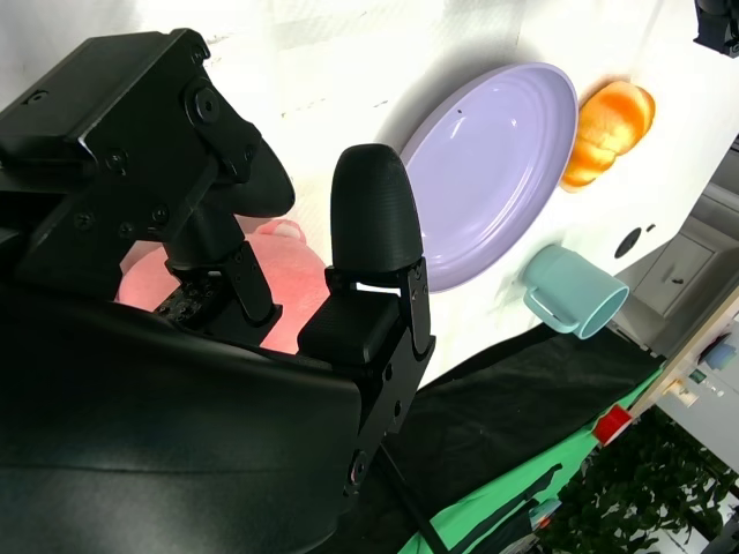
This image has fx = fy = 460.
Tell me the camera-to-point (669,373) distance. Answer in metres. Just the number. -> 2.00
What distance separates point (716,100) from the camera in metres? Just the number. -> 0.55
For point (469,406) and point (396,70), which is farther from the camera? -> point (469,406)
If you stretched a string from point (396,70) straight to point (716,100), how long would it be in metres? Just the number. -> 0.51
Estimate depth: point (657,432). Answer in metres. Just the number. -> 4.37
